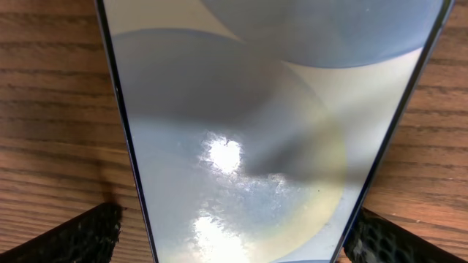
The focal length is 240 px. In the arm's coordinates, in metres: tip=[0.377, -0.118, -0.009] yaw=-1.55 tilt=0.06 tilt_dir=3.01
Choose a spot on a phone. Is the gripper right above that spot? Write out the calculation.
Phone: at (264, 84)
Where the gripper would land: (232, 216)
Error right in the picture ≈ 0.009 m
Error up in the picture ≈ 0.056 m
Picture right, in the arm's axes = (cos(yaw), sin(yaw)) = (cos(-1.55), sin(-1.55)) = (0.021, -1.000)
Picture up, in the arm's axes = (-sin(yaw), cos(yaw)) = (1.000, 0.021)
Move = error right * picture right + error up * picture up = 0.009 * (0.021, -1.000) + 0.056 * (1.000, 0.021) = (0.056, -0.008) m
New position = tip + move = (0.377, -0.118) + (0.056, -0.008) = (0.433, -0.126) m
Length of the move = sqrt(0.056^2 + (-0.008)^2) = 0.057 m
Lined up (within 0.02 m)? 0.057 >= 0.02, so no
